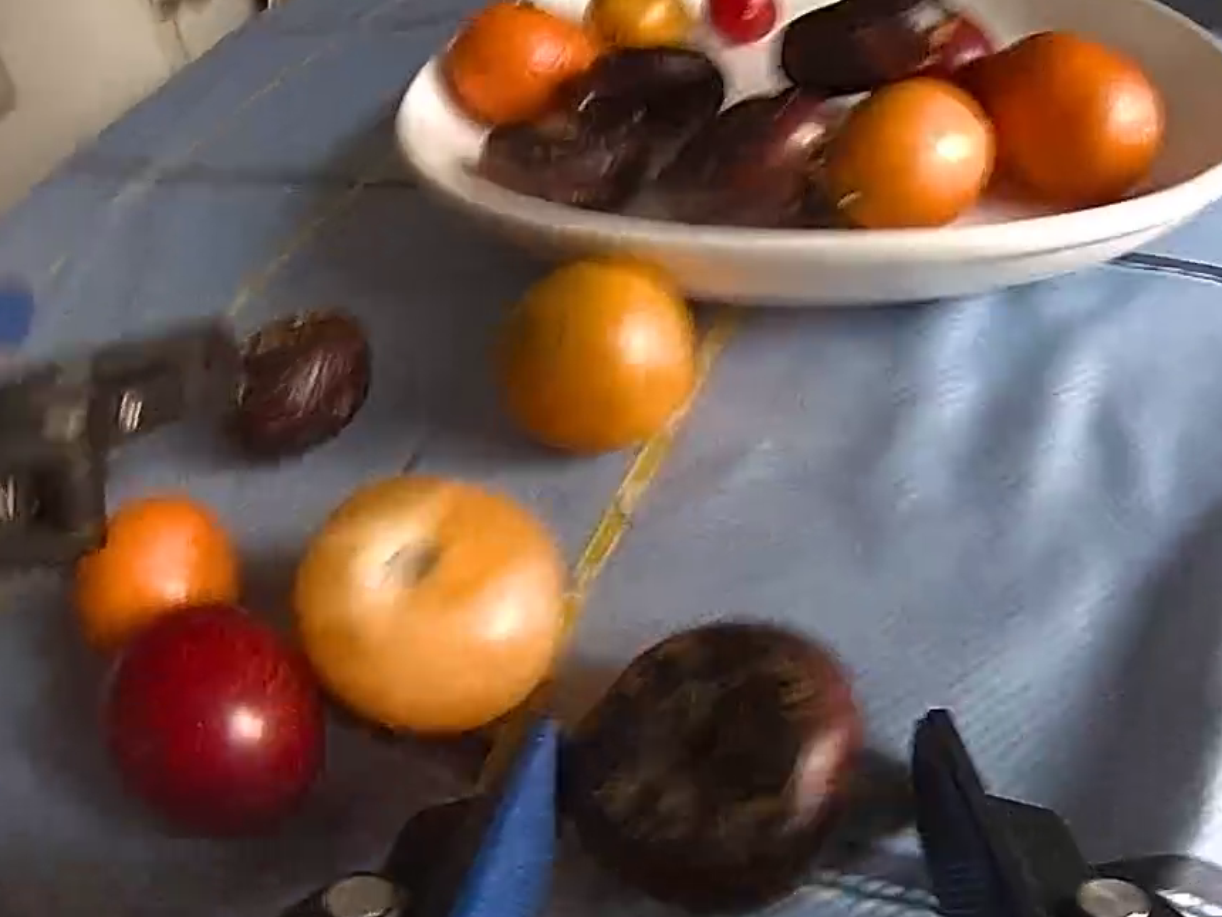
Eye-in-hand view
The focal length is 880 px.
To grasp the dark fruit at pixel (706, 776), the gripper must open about 3.6 cm.
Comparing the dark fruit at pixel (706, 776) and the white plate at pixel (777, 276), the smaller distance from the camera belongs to the dark fruit.
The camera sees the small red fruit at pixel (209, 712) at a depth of 11.0 cm.
